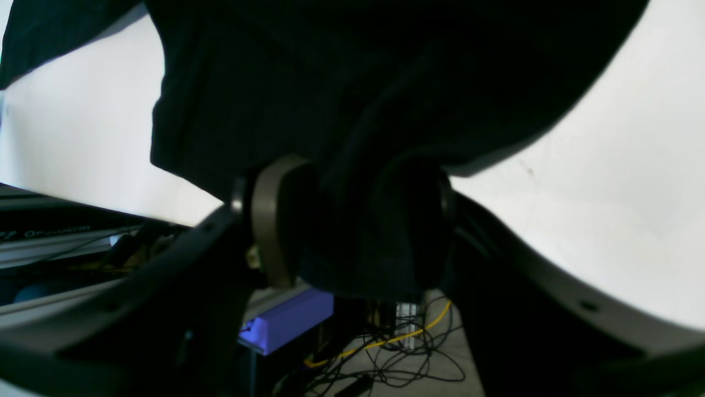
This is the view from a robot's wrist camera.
the point at (700, 248) distance from viewpoint = 0.09 m.
